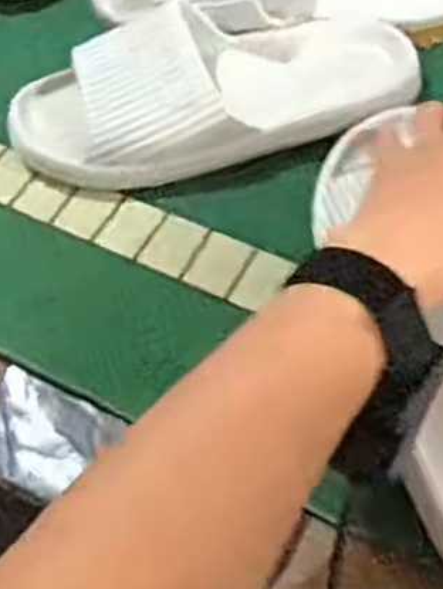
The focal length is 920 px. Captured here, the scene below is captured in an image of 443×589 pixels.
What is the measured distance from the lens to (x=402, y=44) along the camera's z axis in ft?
1.934

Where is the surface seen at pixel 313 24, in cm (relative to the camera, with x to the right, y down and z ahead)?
(6.2, -18.2, 60.1)

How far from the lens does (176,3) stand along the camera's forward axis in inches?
22.25

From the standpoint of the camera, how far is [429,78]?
603 mm

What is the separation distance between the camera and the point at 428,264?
430 millimetres

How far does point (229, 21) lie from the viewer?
0.598 metres

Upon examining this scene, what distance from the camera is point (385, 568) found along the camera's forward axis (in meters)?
0.427

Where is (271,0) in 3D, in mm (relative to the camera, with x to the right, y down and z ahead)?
(34, -198, 599)

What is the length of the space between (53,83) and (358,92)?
20.3 cm

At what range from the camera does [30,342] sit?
0.519 metres

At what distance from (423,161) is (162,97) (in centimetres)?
18.0

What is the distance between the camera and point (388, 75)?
59.6 centimetres

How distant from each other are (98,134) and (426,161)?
212mm

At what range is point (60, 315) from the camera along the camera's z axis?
1.740ft

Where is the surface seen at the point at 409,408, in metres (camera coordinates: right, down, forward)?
(0.083, 0.049, 0.410)

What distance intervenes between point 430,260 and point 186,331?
0.485ft
